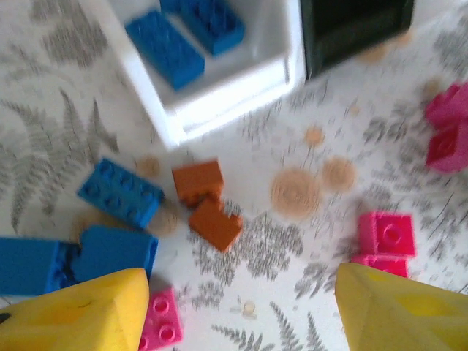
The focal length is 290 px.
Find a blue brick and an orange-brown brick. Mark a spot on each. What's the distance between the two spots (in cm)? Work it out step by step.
Blue brick: pixel (118, 191), depth ≈ 18.9 cm
Orange-brown brick: pixel (220, 229), depth ≈ 18.0 cm
Gap in the image plane ≈ 7.3 cm
Depth gap = 18.9 − 18.0 = 0.9 cm
Distance = √(gap in the image plane² + depth gap²) = √(7.3² + 0.9²) = 7.4 cm
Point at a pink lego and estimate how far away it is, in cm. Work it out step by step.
Position in the image: (385, 232)
Edges: (386, 255), (389, 213)
Size in the image = √((389 − 386)² + (255 − 213)²) = 42 px
Actual size ≈ 3.0 cm
Depth = focal length × actual size / size in the image = 290 × 3.0 / 42 = 20.7 cm
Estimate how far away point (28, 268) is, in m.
0.16
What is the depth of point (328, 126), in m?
0.25
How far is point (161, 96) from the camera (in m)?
0.23
